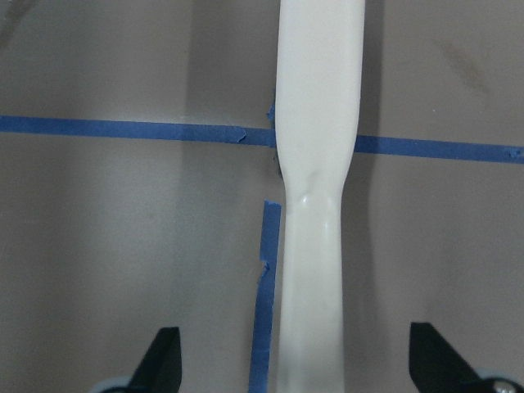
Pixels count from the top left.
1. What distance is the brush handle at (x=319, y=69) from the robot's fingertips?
115mm from the fingertips.
